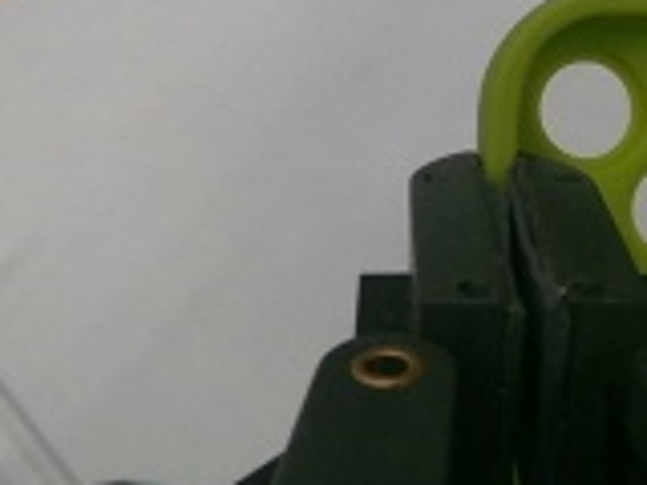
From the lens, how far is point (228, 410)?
271mm

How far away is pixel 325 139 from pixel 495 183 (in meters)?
0.20

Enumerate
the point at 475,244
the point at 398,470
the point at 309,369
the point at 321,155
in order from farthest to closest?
1. the point at 321,155
2. the point at 309,369
3. the point at 475,244
4. the point at 398,470

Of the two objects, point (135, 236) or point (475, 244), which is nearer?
point (475, 244)

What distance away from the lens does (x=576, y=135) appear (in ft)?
0.87

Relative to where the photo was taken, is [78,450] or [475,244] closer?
[475,244]

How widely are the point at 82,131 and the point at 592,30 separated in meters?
0.26

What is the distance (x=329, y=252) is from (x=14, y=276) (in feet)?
0.38

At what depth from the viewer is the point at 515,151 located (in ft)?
0.34

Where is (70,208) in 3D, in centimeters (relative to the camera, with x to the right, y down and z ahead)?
(-8.8, -1.3, 31.8)

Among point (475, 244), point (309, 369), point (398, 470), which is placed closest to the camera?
point (398, 470)

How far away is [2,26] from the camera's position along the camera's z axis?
36.4 centimetres

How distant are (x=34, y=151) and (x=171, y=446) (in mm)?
128

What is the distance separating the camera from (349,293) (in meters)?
0.27

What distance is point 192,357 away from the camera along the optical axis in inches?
11.07

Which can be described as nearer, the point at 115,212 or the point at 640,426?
the point at 640,426

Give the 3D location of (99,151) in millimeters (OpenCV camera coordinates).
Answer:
(-80, -33, 324)

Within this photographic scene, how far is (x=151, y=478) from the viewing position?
0.27 metres

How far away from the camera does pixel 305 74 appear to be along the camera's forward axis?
30.6 cm

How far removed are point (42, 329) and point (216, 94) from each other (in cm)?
9.9

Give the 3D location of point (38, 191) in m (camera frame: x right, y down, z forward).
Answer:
(-0.102, -0.019, 0.326)

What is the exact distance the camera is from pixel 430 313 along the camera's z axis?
78mm

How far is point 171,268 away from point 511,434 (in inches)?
8.84
